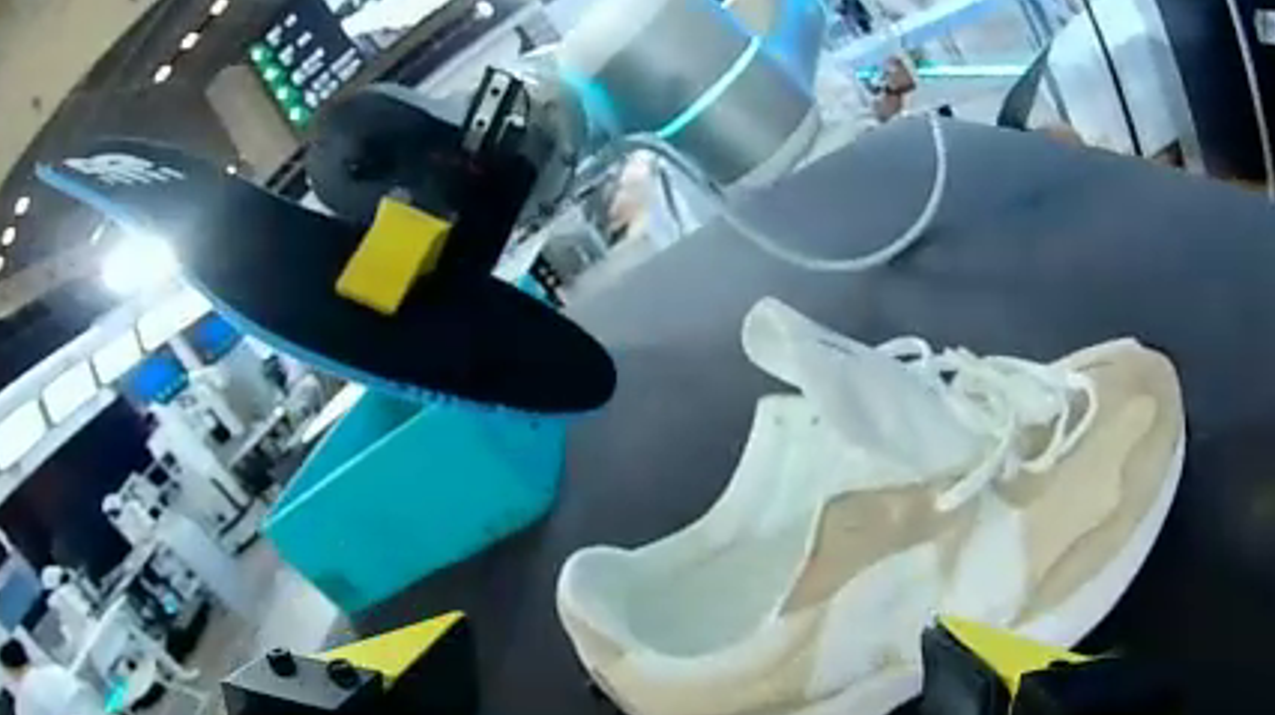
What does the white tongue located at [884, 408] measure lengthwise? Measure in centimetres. Roughly 9.4 cm.
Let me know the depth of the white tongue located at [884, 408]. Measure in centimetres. Its depth is about 19.0 cm.
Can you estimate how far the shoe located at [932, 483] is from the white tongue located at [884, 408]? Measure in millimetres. 32 mm
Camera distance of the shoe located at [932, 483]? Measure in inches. Maybe 7.7 in.
